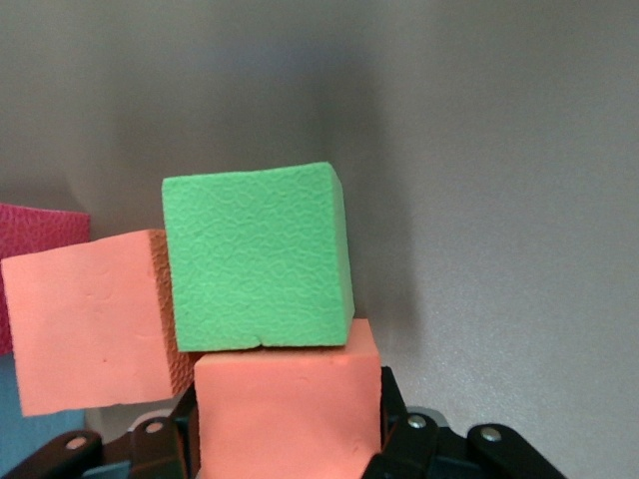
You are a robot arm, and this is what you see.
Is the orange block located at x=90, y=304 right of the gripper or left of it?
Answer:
left
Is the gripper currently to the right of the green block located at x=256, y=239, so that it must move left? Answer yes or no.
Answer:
yes
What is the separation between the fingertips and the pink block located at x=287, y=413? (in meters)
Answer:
0.042
